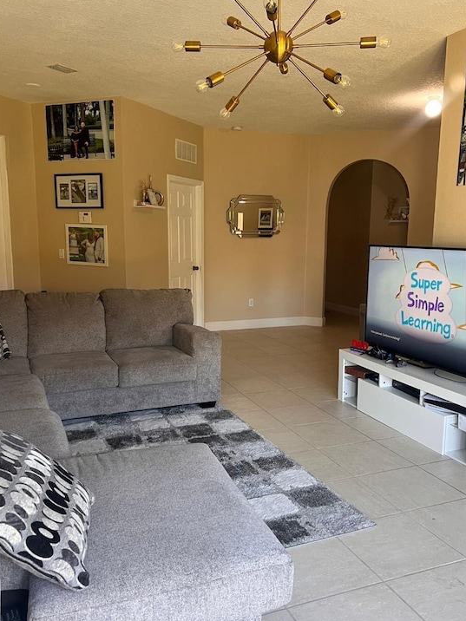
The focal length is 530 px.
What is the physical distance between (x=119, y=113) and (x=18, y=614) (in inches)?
191

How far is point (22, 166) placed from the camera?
567 cm

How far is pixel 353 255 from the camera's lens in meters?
8.70

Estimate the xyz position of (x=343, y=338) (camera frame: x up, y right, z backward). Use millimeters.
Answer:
(-359, 1404, -6766)

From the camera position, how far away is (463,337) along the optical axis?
10.5ft

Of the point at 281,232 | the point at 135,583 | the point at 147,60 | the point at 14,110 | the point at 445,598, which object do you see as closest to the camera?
the point at 135,583

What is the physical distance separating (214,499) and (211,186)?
562 cm

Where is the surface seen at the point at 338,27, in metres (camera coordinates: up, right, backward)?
(1.85, 0.69, -3.51)

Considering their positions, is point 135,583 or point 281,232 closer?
point 135,583

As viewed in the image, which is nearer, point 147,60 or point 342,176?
point 147,60

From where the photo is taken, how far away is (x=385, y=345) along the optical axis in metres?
3.95

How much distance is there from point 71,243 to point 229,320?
2.45 meters

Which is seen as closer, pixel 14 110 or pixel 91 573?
pixel 91 573

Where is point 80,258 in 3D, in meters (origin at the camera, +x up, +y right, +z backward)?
(0.56, -1.63, -5.77)

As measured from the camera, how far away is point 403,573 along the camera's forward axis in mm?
2128

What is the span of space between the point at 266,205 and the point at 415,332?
13.2 ft

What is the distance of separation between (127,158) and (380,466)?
3.96 meters

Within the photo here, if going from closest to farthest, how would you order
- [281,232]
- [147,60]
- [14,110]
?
[147,60] < [14,110] < [281,232]

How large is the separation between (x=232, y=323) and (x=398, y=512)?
16.1ft

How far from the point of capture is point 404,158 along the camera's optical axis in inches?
263

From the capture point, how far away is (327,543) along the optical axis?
2.33 metres

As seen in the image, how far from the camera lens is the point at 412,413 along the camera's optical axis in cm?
348

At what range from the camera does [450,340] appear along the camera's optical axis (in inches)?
130
